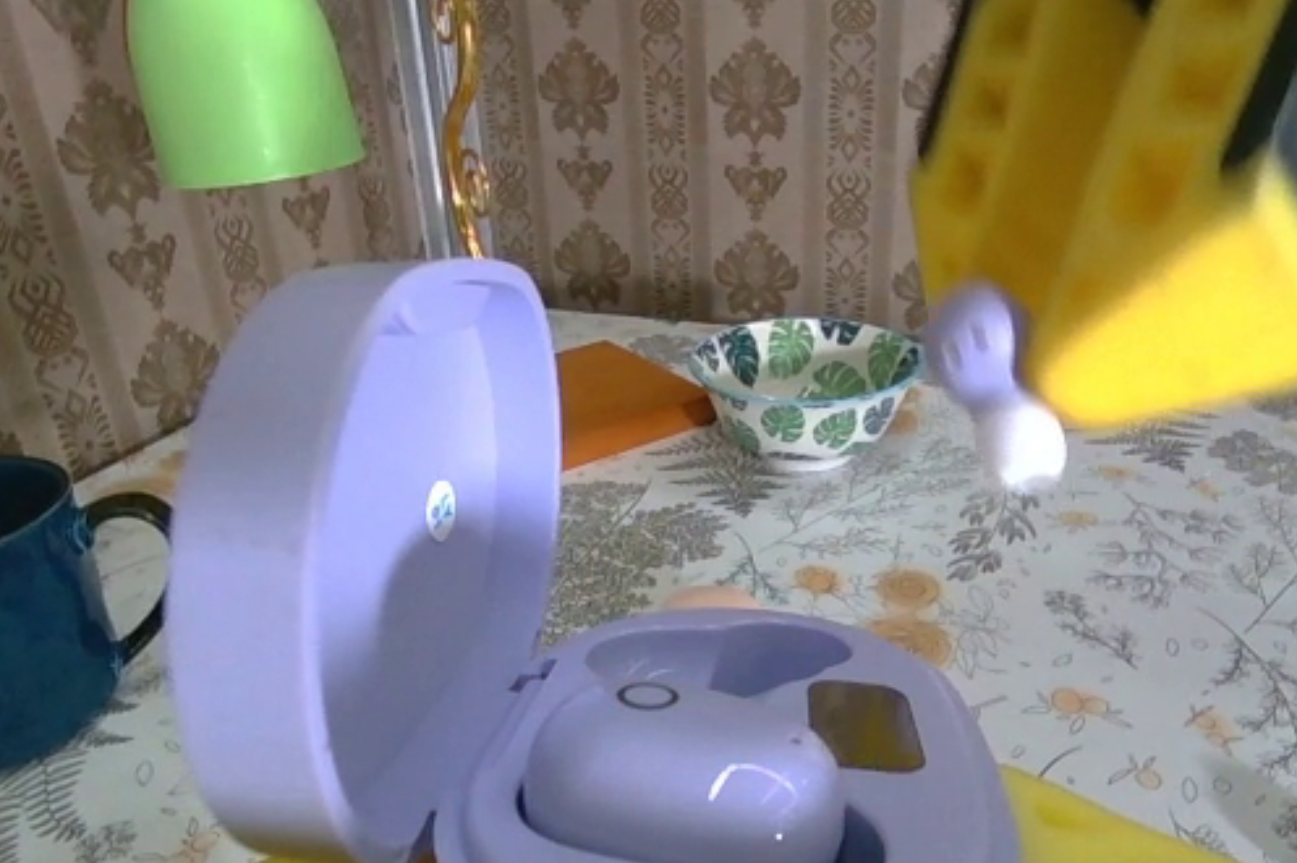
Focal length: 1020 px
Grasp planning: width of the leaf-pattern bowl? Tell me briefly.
The span of the leaf-pattern bowl from edge to edge is 3.7 inches.
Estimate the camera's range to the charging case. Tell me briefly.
The camera is separated from the charging case by 3.0 inches.
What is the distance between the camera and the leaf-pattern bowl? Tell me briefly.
The estimated depth of the leaf-pattern bowl from the camera is 23.0 inches.
